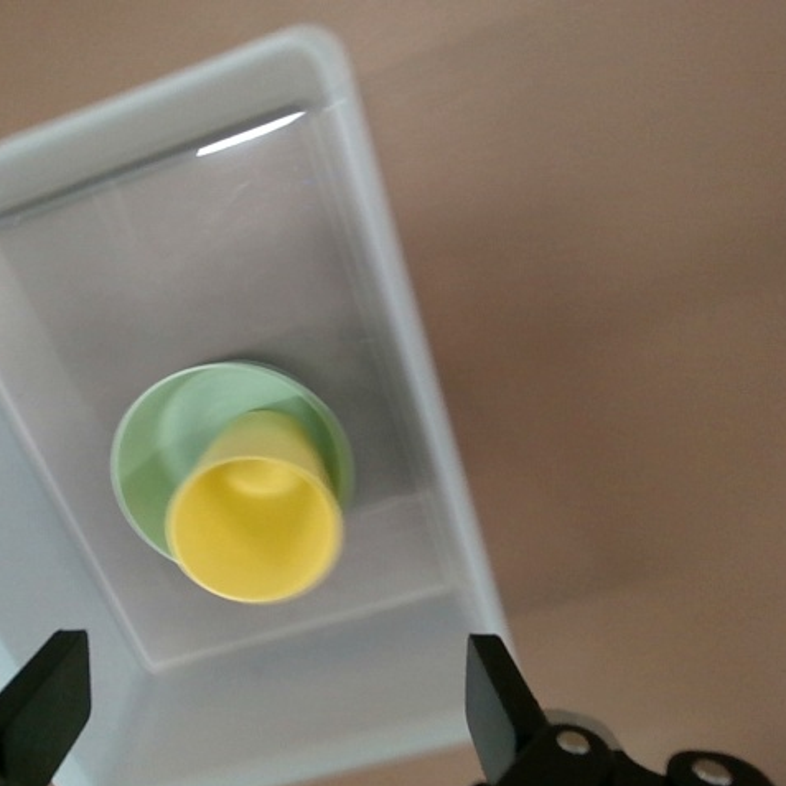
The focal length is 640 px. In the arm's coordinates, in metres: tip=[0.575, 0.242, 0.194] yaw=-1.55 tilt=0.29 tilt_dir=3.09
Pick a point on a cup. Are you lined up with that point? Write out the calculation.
Cup: at (256, 528)
Going straight down, the gripper lands at: (309, 382)
Gap right in the image ~ -0.026 m
Gap up in the image ~ -0.060 m
Image right, in the arm's axes = (cos(yaw), sin(yaw)) = (cos(-1.55), sin(-1.55)) = (0.021, -1.000)
Image up, in the arm's axes = (-sin(yaw), cos(yaw)) = (1.000, 0.021)
Move = gap right * image right + gap up * image up = -0.026 * (0.021, -1.000) + (-0.060) * (1.000, 0.021) = (-0.061, 0.025) m
Target = tip + move = (0.575, 0.242) + (-0.061, 0.025) = (0.514, 0.267) m
Length of the move = sqrt((-0.061)**2 + 0.025**2) = 0.066 m
Lined up (within 0.02 m)? 0.066 >= 0.02, so no
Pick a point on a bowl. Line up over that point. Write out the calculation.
Bowl: at (160, 445)
Going straight down, the gripper lands at: (309, 382)
Gap right in the image ~ -0.085 m
Gap up in the image ~ -0.036 m
Image right, in the arm's axes = (cos(yaw), sin(yaw)) = (cos(-1.55), sin(-1.55)) = (0.021, -1.000)
Image up, in the arm's axes = (-sin(yaw), cos(yaw)) = (1.000, 0.021)
Move = gap right * image right + gap up * image up = -0.085 * (0.021, -1.000) + (-0.036) * (1.000, 0.021) = (-0.038, 0.084) m
Target = tip + move = (0.575, 0.242) + (-0.038, 0.084) = (0.537, 0.326) m
Length of the move = sqrt((-0.038)**2 + 0.084**2) = 0.092 m
Lined up already (within 0.02 m)? 0.092 >= 0.02, so no
